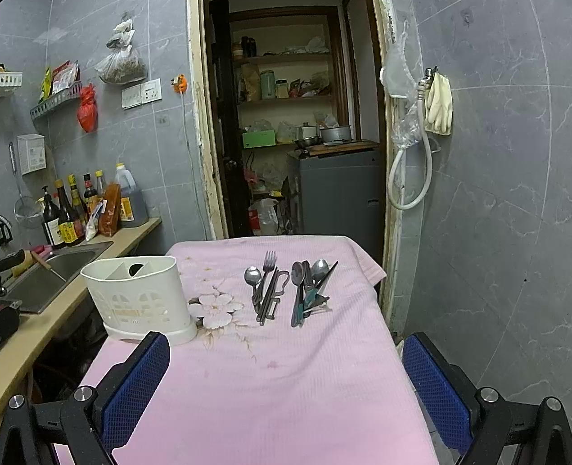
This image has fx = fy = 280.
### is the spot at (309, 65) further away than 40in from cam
yes

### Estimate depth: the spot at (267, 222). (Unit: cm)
around 194.3cm

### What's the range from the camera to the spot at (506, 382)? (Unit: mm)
around 466mm

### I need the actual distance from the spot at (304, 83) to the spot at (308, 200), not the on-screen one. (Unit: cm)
around 122.7cm

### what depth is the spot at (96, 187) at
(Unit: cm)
around 94.7cm

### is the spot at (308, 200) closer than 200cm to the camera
yes

